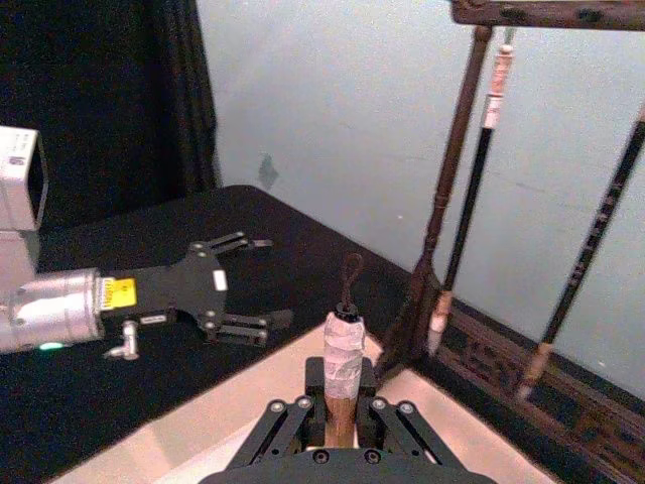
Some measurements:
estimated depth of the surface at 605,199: 0.22 m
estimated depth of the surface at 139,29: 0.73 m
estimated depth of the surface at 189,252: 0.35 m
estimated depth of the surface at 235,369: 0.42 m
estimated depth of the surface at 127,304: 0.30 m
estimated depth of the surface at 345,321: 0.13 m
